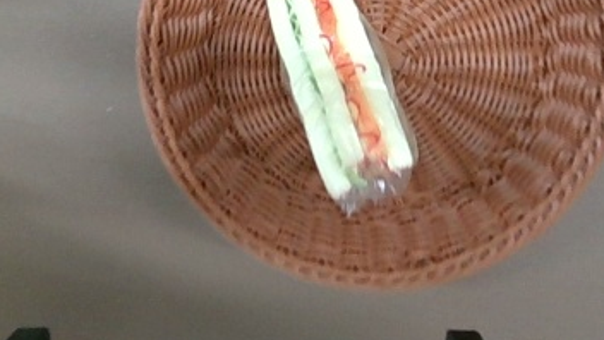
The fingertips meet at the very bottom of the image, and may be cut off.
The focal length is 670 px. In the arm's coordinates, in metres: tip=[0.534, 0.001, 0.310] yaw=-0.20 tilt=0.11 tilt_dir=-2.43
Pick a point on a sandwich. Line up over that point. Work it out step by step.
Sandwich: at (337, 88)
Spot straight below the gripper: (303, 129)
Error right in the picture ≈ 0.018 m
Error up in the picture ≈ 0.021 m
Picture right, in the arm's axes = (cos(yaw), sin(yaw)) = (cos(-0.20), sin(-0.20)) = (0.980, -0.199)
Picture up, in the arm's axes = (-sin(yaw), cos(yaw)) = (0.199, 0.980)
Move = error right × picture right + error up × picture up = 0.018 × (0.980, -0.199) + 0.021 × (0.199, 0.980) = (0.022, 0.017) m
Target = tip + move = (0.534, 0.001) + (0.022, 0.017) = (0.556, 0.018) m
Distance to move = √(0.022² + 0.017²) = 0.028 m
Lined up before moving (within 0.02 m)? 0.028 ≥ 0.02, so no
